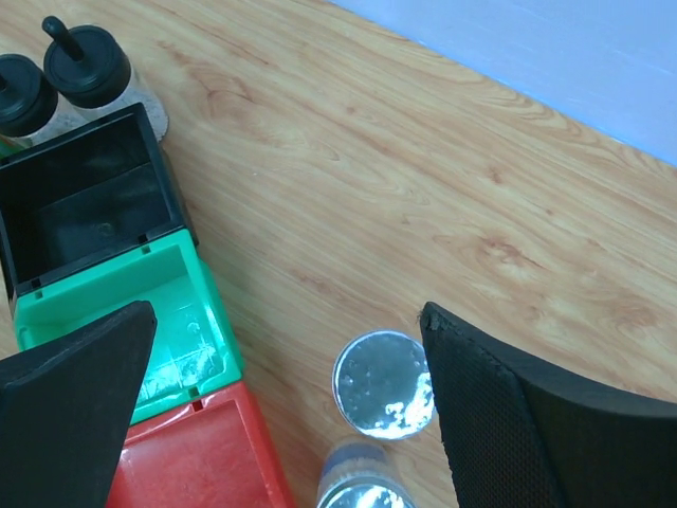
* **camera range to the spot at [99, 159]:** 40 centimeters
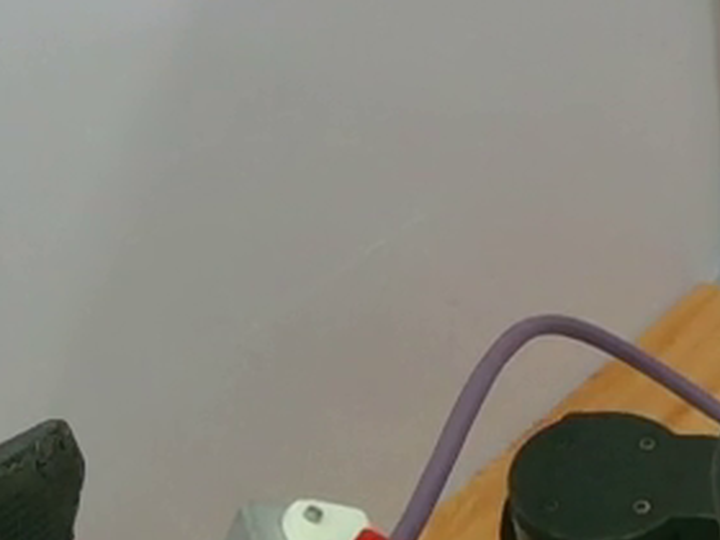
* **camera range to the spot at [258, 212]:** 68 centimeters
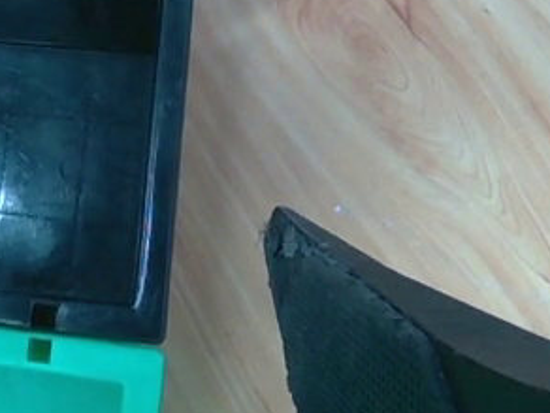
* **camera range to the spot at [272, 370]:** 32 centimeters
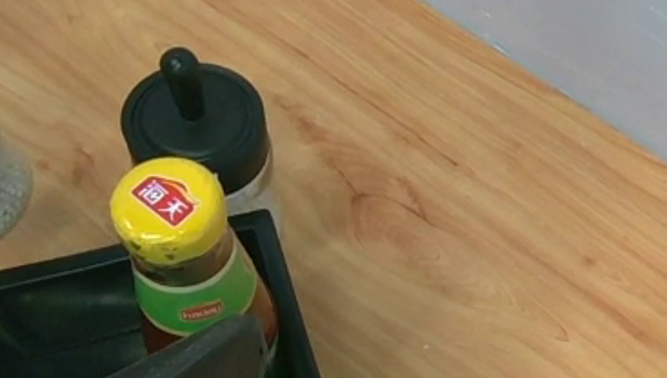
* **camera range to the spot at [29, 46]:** 54 centimeters
